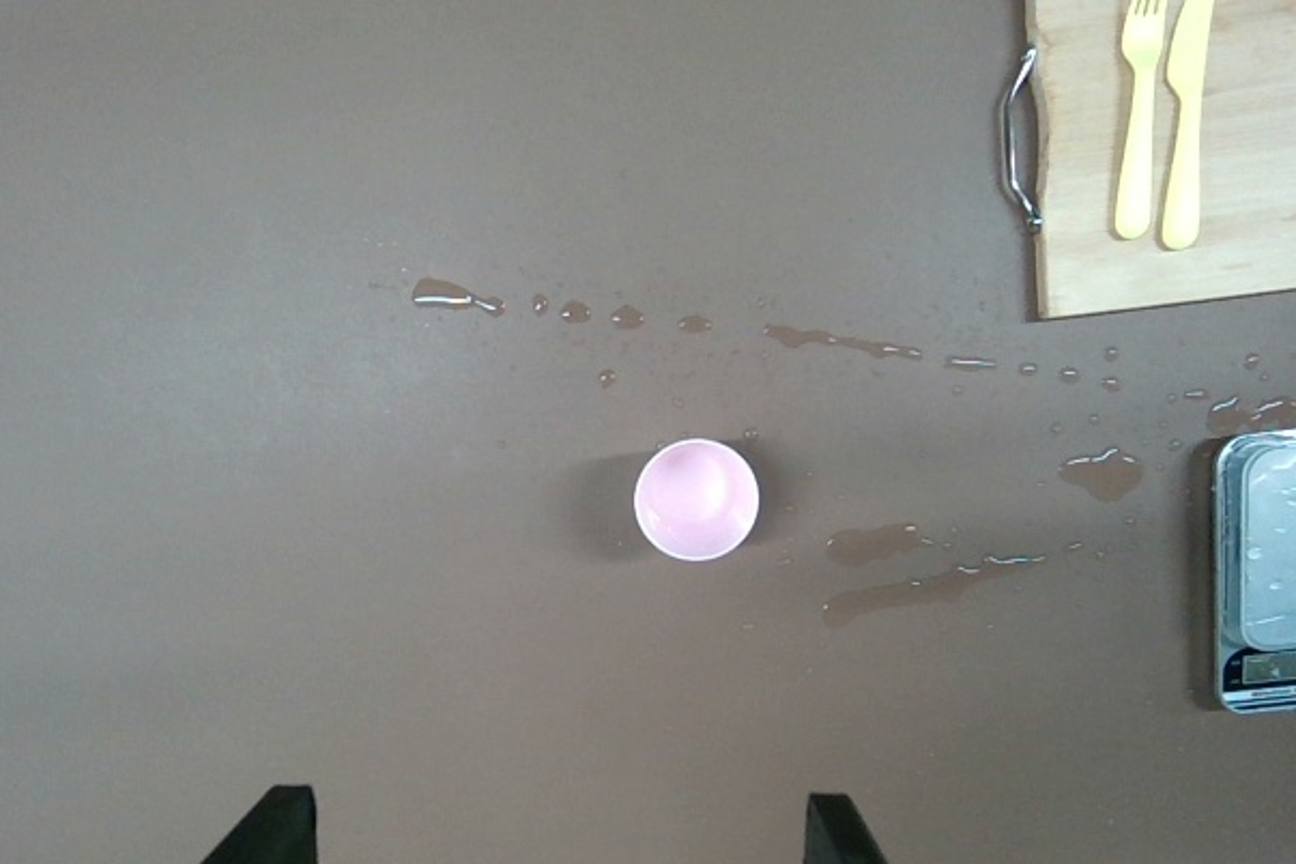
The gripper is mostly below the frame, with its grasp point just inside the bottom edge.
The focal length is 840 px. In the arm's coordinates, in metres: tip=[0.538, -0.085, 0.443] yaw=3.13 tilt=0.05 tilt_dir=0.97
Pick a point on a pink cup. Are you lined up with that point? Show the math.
Pink cup: pixel (695, 501)
Going straight down, the gripper lands at: (616, 533)
Offset right in the image ≈ 0.056 m
Offset up in the image ≈ 0.023 m
Image right, in the arm's axes = (cos(yaw), sin(yaw)) = (cos(3.13), sin(3.13)) = (-1.000, 0.012)
Image up, in the arm's axes = (-sin(yaw), cos(yaw)) = (-0.012, -1.000)
Move = offset right × image right + offset up × image up = 0.056 × (-1.000, 0.012) + 0.023 × (-0.012, -1.000) = (-0.056, -0.022) m
Target = tip + move = (0.538, -0.085) + (-0.056, -0.022) = (0.482, -0.107) m
Length of the move = √((-0.056)² + (-0.022)²) = 0.060 m
Lined up (within 0.02 m)? 0.060 ≥ 0.02, so no
